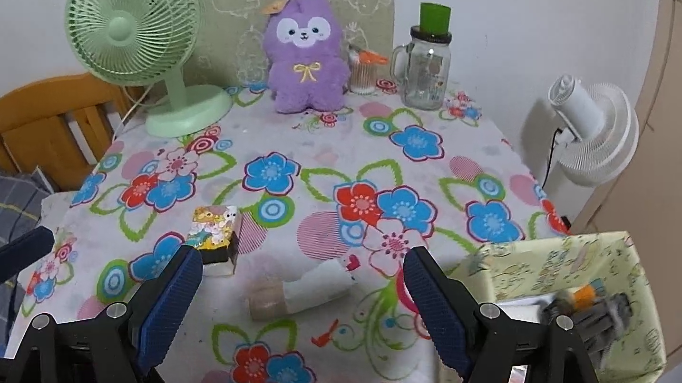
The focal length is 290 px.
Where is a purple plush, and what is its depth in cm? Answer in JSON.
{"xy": [308, 70], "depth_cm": 45.1}
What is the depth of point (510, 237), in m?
0.268
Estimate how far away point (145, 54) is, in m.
0.334
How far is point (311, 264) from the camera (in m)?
0.273
